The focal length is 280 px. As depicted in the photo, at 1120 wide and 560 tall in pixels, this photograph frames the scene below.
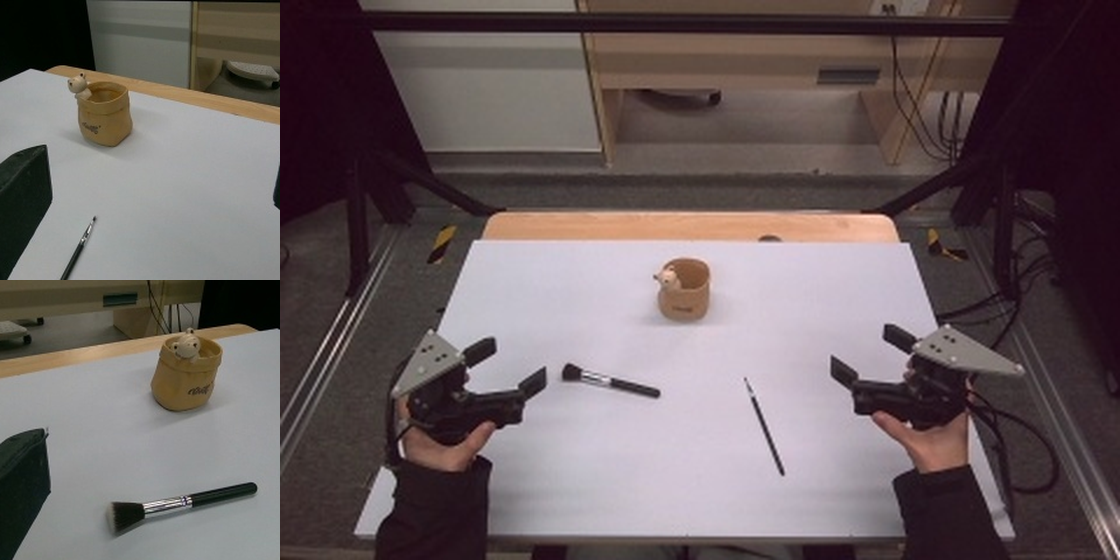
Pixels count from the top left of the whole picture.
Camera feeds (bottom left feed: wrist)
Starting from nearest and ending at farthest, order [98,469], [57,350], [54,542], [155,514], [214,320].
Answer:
1. [54,542]
2. [155,514]
3. [98,469]
4. [214,320]
5. [57,350]

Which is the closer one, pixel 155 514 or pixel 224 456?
pixel 155 514

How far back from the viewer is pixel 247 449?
32.3 cm

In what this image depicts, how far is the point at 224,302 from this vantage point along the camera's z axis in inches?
57.85

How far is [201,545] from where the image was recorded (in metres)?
0.226

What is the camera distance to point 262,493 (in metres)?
0.274

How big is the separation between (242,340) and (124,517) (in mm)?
501

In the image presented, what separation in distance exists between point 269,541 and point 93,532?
0.491 feet

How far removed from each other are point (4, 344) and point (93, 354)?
158.4 centimetres

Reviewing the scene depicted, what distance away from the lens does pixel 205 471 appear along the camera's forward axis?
0.291 m

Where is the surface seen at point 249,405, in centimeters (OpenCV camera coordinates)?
(15.6, -2.1, 39.8)

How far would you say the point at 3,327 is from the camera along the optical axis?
174.4cm

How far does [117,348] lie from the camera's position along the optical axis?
0.551 metres

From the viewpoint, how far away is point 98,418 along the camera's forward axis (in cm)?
34.5

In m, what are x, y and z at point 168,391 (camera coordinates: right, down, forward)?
(0.036, -0.036, 0.352)

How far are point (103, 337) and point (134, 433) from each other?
1.850 m

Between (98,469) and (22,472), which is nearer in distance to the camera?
(22,472)
